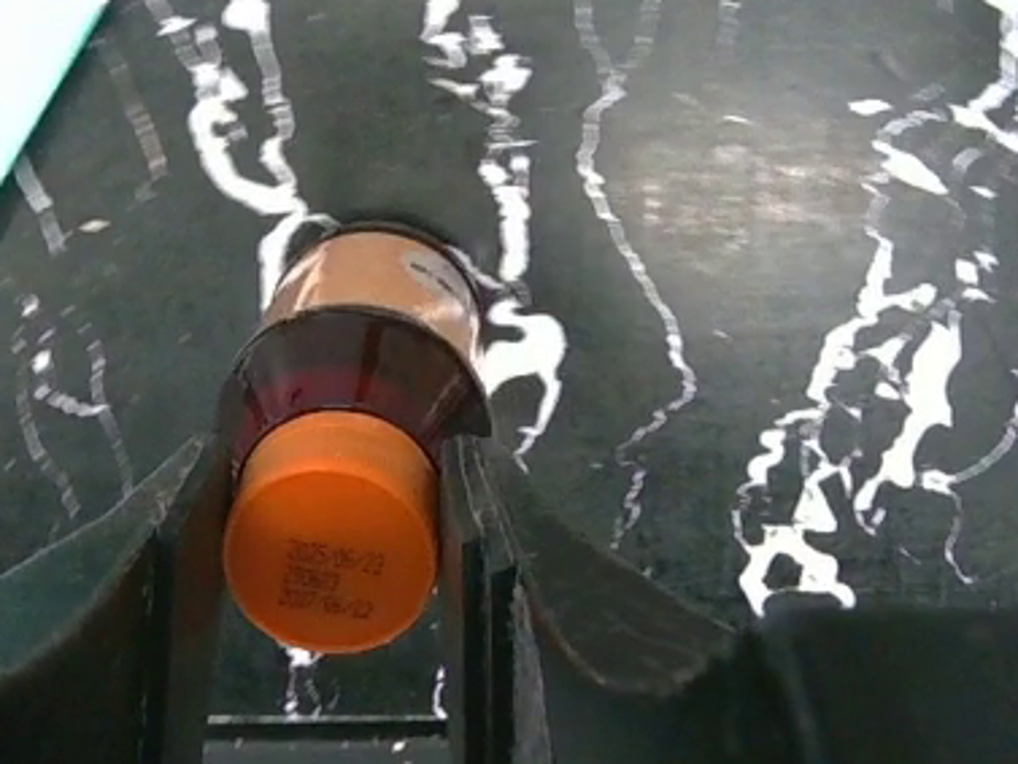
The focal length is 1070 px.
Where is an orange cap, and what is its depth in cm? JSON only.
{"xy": [330, 527], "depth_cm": 13.5}
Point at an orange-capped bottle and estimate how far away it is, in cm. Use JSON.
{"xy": [355, 382], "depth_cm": 15.4}
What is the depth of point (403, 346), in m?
0.163
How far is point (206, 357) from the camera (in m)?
0.241
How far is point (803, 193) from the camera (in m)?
0.216
